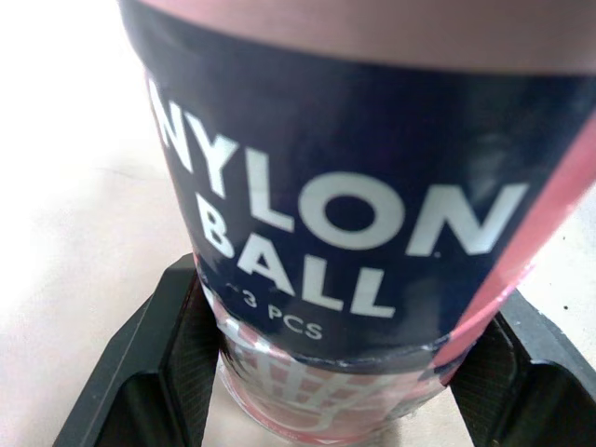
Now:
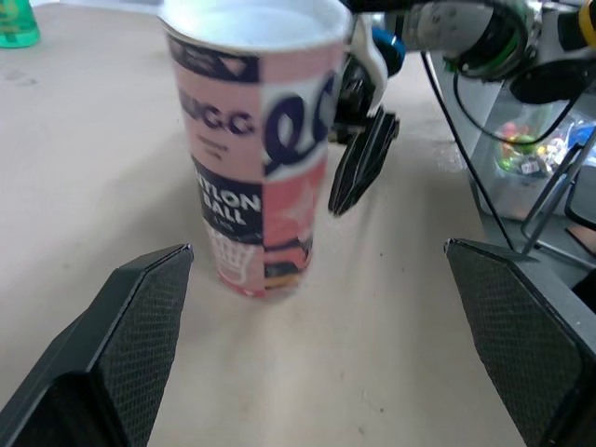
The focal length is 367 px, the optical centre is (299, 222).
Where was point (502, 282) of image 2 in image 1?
on the gripper
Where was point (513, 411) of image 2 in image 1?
on the gripper
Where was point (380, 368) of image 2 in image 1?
out of view
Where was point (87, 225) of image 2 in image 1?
out of view
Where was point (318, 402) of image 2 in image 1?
out of view
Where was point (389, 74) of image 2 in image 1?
out of view
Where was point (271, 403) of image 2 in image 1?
out of view
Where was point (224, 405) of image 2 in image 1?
out of view
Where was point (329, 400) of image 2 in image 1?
out of view
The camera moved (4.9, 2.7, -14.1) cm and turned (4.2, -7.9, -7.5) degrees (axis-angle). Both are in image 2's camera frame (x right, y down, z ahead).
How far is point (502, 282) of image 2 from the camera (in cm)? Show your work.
Same point in image 1: it moves with the camera, so can't triangulate
Depth by eye ~ 7.8 cm
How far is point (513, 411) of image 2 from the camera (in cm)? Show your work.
Same point in image 1: it moves with the camera, so can't triangulate
Depth by eye ~ 7.3 cm
